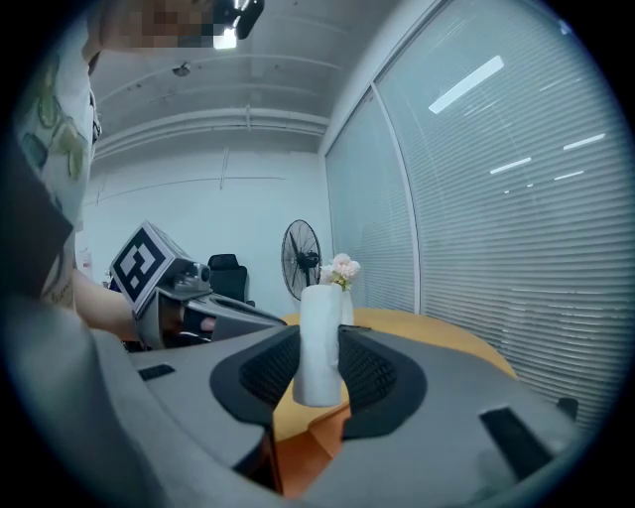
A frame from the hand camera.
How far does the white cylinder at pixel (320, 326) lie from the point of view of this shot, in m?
roughly 0.108 m

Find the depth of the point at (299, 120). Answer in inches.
roughly 62.8 in

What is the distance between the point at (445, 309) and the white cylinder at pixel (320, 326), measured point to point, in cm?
roughly 76.8 cm

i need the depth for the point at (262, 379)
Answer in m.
roughly 0.063 m

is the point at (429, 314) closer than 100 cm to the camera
yes

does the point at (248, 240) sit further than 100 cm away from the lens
yes

